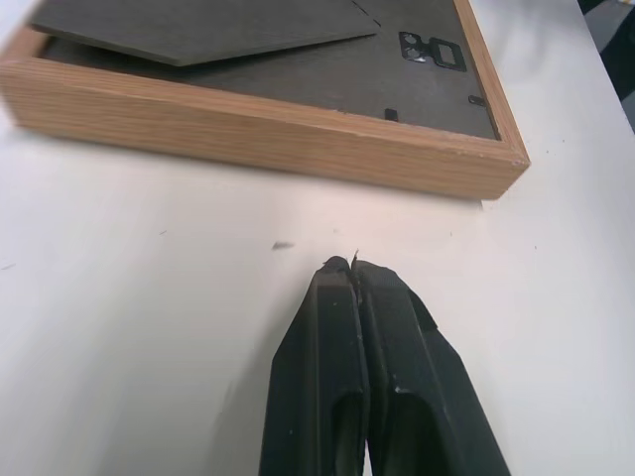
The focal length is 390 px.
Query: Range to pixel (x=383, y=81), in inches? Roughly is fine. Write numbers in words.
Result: Six inches.
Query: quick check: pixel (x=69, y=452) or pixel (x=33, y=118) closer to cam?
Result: Pixel (x=69, y=452).
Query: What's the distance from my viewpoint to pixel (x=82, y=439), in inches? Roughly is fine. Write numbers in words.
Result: Three inches.
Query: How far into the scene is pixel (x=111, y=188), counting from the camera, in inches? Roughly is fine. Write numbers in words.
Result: Five inches.
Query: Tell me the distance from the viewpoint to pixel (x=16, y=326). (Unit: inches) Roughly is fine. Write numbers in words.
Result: Four inches.
